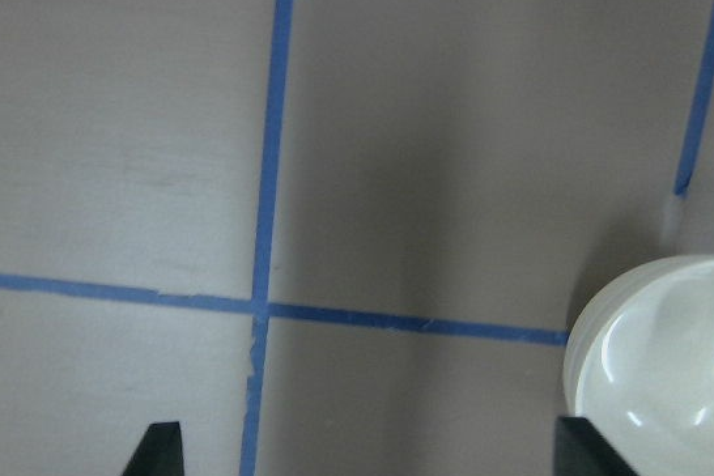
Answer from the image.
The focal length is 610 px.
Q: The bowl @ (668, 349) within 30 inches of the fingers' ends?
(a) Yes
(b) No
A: (a) Yes
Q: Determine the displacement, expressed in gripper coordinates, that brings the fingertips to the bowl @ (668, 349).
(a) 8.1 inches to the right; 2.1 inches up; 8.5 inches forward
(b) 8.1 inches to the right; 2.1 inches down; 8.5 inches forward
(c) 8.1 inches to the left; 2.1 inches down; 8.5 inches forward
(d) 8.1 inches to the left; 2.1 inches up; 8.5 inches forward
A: (b) 8.1 inches to the right; 2.1 inches down; 8.5 inches forward
